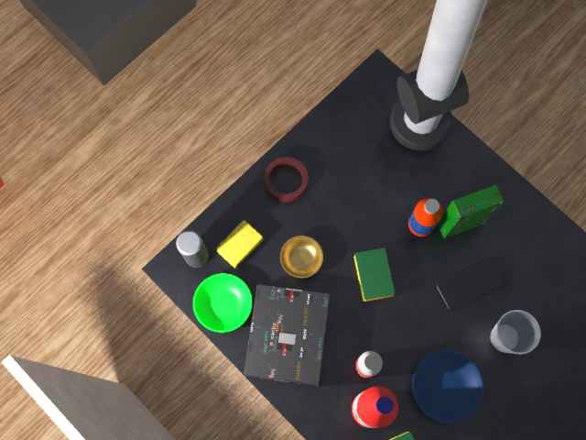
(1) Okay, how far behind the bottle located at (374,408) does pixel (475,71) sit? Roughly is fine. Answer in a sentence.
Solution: The extra depth of pixel (475,71) over the bottle located at (374,408) is 143 cm.
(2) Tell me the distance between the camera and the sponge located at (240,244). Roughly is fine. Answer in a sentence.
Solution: The sponge located at (240,244) lies at roughly 169 cm from the camera.
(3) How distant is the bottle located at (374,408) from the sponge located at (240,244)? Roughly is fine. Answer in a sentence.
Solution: Measured point to point, the sponge located at (240,244) and the bottle located at (374,408) are 50 cm apart.
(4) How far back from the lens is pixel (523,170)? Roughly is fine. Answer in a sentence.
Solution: Pixel (523,170) has a depth from the camera of 271 cm.
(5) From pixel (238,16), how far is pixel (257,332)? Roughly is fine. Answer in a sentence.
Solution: Pixel (238,16) and pixel (257,332) sit about 160 cm from each other.
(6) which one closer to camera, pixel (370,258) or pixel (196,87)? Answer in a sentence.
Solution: Of the two, pixel (370,258) and pixel (196,87), the one nearest the camera is pixel (370,258).
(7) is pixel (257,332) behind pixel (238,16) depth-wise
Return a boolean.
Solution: false
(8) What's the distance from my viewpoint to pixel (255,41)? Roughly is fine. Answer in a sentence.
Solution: The camera is separated from pixel (255,41) by 284 cm.
